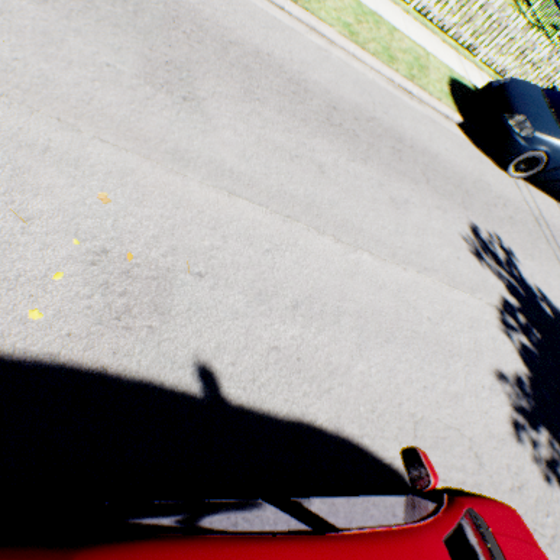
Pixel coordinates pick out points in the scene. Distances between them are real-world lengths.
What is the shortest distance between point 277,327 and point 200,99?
2729 millimetres

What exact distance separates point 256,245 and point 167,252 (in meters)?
0.98

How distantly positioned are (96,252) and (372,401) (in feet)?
9.14

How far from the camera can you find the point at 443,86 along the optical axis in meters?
9.74

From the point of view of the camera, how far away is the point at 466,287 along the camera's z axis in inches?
254

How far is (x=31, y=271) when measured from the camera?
10.1ft

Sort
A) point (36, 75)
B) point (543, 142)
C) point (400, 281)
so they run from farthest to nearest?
point (543, 142) → point (400, 281) → point (36, 75)

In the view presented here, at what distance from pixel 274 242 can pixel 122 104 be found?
195 centimetres

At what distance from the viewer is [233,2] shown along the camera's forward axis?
21.7ft

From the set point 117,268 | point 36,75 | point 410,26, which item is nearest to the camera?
point 117,268

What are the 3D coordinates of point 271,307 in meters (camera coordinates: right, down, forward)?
(-0.09, 0.25, 4.20)

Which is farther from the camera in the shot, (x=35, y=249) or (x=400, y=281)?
(x=400, y=281)

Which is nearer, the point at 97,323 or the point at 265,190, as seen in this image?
the point at 97,323

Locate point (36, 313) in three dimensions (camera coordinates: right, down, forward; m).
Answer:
(-1.61, 0.22, 2.97)

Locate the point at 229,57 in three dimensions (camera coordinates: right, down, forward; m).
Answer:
(-0.66, -2.80, 5.83)

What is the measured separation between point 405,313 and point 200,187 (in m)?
2.70

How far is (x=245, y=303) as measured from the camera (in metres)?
4.05

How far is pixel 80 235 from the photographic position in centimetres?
343

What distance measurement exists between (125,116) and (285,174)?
6.09ft

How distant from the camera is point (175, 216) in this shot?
13.3 feet

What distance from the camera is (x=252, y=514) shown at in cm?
181

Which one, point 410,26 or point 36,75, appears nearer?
point 36,75

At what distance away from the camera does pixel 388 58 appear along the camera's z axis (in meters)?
8.71
